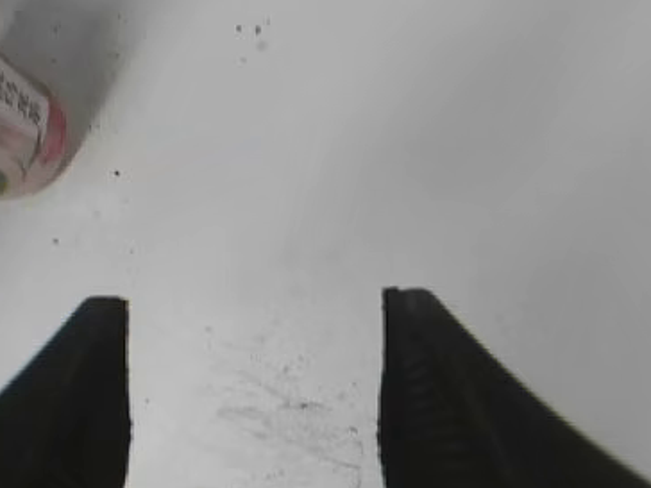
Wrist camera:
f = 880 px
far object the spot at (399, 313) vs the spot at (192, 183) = The spot at (192, 183).
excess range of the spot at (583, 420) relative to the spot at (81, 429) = 33.6cm.
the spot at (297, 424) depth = 42.7cm.
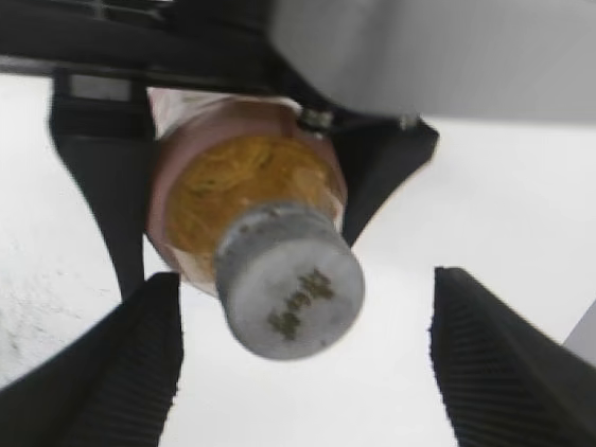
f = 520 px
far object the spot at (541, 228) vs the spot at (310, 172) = The spot at (541, 228).
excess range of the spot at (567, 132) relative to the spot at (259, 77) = 24.1cm.
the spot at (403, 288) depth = 40.1cm.
